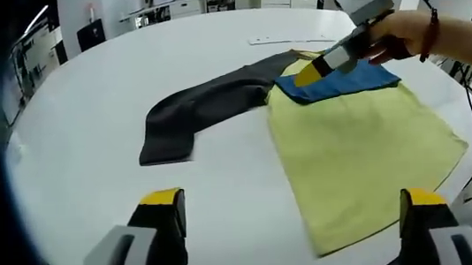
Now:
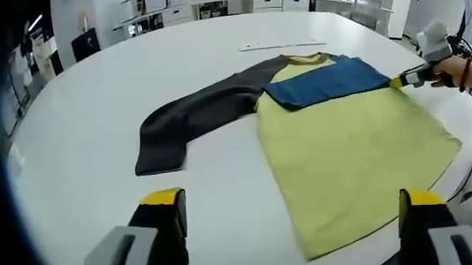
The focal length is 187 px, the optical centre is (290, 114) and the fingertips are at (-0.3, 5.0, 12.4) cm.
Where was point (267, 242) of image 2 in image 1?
[276, 237]
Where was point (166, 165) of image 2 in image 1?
[173, 155]
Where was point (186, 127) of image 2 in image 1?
[193, 117]
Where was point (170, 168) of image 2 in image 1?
[176, 158]
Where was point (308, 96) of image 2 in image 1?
[318, 91]
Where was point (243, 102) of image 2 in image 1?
[254, 94]
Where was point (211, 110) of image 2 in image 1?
[221, 101]
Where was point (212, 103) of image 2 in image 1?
[222, 94]
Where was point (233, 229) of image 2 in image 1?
[241, 221]
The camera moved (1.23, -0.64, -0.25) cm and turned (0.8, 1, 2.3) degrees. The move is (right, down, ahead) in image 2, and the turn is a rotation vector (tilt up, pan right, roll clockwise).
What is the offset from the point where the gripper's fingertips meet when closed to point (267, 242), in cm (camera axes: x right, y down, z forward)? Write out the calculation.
Match in image 1: (276, 237)
Lens distortion: too large to triangulate
Estimated depth: about 16.4 cm
Right of the camera: about -2.4 cm
Down from the camera: about 13.6 cm
Offset = (right, down, depth) - fingertips = (-2.4, 13.6, 16.4) - (-0.3, 5.0, 12.4) = (-2.1, 8.6, 4.0) cm
Would the fingertips close on that exact spot? no
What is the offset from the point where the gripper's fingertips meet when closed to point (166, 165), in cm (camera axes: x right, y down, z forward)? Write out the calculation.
Match in image 1: (173, 155)
Lens distortion: too large to triangulate
Estimated depth: about 21.9 cm
Right of the camera: about -17.7 cm
Down from the camera: about 7.3 cm
Offset = (right, down, depth) - fingertips = (-17.7, 7.3, 21.9) - (-0.3, 5.0, 12.4) = (-17.4, 2.3, 9.5) cm
Would the fingertips close on that exact spot? no
